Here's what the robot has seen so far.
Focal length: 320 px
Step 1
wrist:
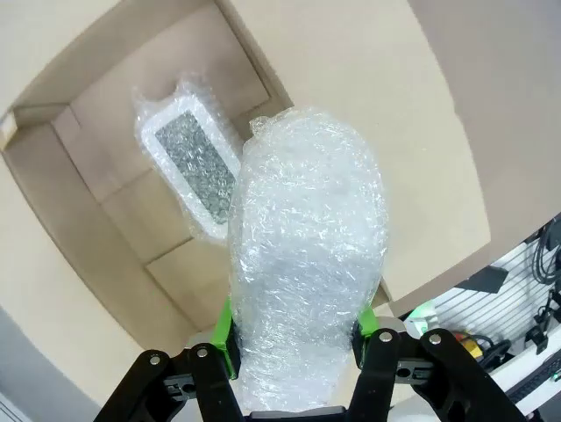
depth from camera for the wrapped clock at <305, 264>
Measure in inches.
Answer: 4.1
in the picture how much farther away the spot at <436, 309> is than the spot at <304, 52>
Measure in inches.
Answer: 16.1
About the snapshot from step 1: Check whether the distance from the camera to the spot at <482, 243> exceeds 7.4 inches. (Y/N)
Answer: Y
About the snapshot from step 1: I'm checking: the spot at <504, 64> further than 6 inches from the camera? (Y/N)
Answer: Y
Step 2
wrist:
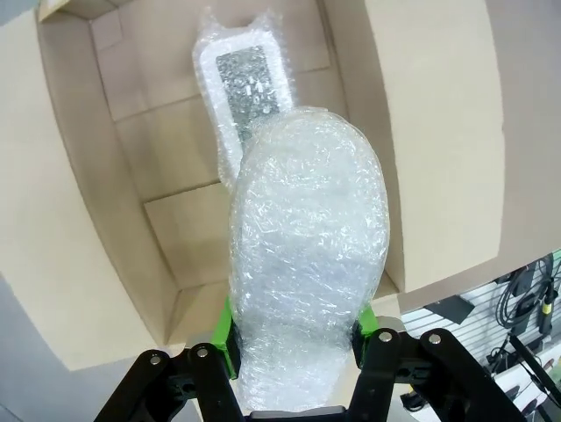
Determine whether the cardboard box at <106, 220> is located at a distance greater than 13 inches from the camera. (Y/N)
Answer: N
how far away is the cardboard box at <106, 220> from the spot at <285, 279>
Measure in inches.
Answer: 8.6
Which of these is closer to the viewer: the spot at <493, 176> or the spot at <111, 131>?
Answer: spot at <493, 176>
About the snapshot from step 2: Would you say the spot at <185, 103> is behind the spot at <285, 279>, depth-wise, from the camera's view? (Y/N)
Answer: Y
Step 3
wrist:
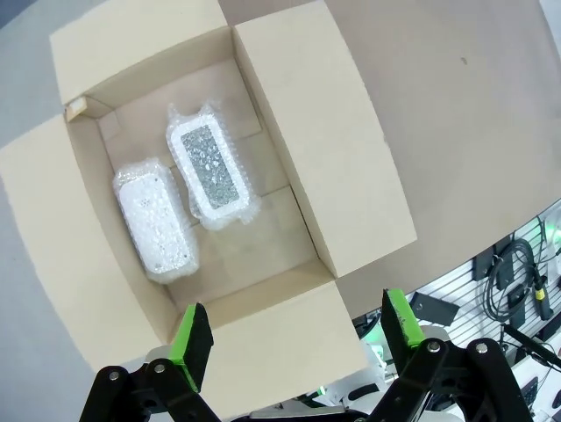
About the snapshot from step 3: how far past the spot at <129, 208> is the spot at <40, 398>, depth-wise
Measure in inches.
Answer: 5.1
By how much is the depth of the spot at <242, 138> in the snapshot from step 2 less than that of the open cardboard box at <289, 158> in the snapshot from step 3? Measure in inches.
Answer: 4.4
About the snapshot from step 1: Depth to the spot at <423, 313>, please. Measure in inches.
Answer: 23.5
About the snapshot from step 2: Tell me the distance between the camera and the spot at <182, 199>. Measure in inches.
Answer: 13.5
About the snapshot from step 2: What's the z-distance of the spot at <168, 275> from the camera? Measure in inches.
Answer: 14.6
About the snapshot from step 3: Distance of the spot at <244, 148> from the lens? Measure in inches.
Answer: 18.3
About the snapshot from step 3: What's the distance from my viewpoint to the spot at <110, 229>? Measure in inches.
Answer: 15.0
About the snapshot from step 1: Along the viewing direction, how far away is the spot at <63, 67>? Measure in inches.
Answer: 8.4
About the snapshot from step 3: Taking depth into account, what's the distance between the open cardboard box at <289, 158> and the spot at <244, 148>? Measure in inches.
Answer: 4.2
